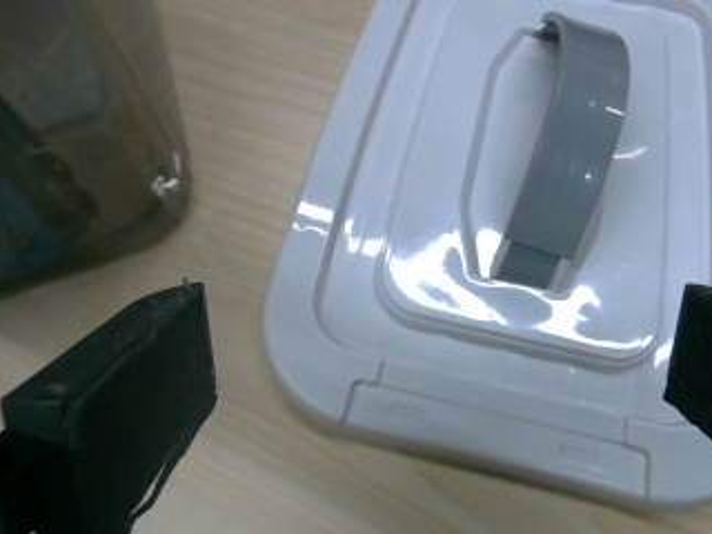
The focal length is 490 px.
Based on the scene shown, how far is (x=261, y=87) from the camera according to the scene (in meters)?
0.226

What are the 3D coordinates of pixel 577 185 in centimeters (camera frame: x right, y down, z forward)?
(7.1, -2.6, 15.0)

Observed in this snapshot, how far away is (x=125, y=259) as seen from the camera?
7.71 inches

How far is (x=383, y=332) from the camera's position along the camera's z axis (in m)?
0.165

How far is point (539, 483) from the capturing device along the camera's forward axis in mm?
149

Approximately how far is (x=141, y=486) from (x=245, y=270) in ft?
0.404

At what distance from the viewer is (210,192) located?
20.5 cm

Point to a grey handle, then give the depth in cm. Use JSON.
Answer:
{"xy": [575, 143], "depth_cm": 14.9}

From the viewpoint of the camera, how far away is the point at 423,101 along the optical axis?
0.206 m

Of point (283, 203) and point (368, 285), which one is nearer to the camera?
point (368, 285)

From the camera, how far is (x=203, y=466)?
162 millimetres

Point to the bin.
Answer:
[36, 143]

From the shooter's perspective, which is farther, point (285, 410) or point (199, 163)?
point (199, 163)

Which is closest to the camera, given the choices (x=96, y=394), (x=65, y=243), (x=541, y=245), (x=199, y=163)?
(x=96, y=394)

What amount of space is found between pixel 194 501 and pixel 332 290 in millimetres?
80

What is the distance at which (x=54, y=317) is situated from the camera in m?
0.189

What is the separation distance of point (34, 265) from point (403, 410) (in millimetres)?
143

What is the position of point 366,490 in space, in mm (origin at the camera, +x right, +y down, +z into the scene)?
(3, 71, 154)

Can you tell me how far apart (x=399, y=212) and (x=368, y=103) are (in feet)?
0.179
